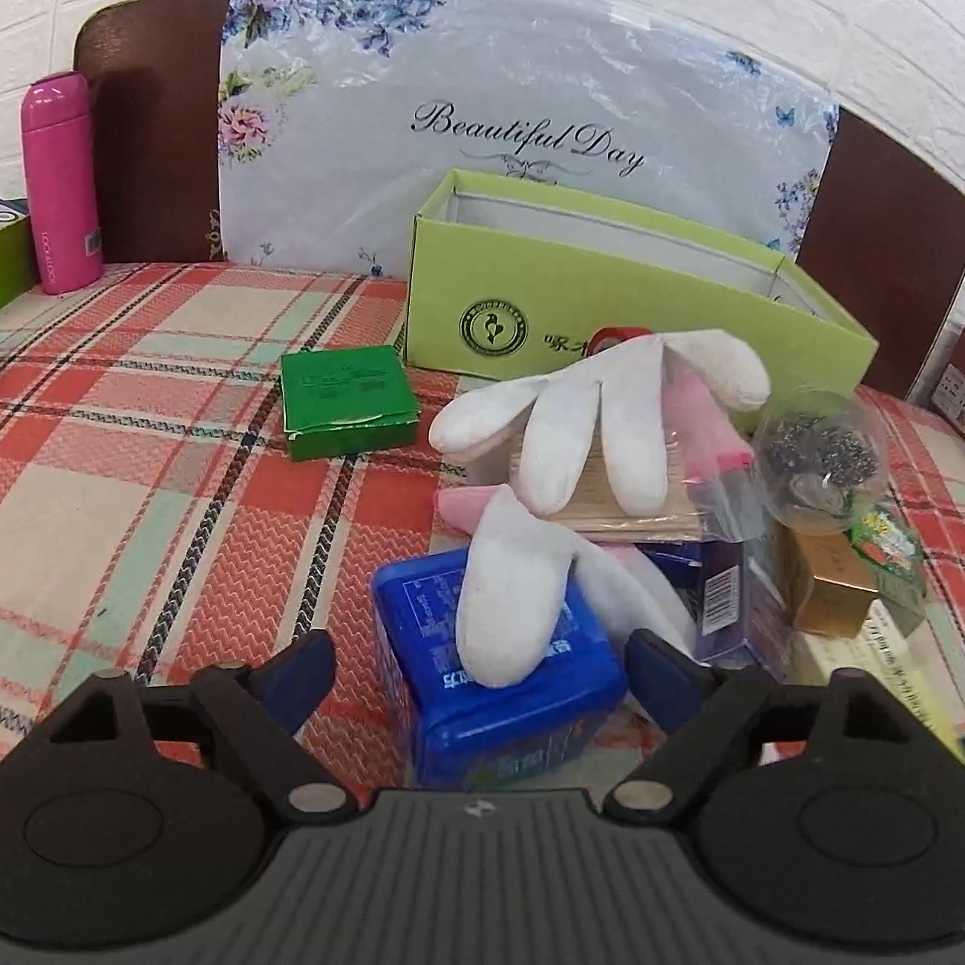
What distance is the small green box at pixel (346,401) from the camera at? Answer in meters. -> 0.246 m
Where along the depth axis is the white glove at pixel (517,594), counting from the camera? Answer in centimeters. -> 12.6 cm
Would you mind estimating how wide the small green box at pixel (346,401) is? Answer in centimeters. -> 6.3 cm
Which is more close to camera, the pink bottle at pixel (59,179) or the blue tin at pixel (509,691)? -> the blue tin
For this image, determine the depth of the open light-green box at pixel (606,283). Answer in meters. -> 0.259 m
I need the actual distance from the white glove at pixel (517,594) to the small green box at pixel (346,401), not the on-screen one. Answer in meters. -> 0.154 m
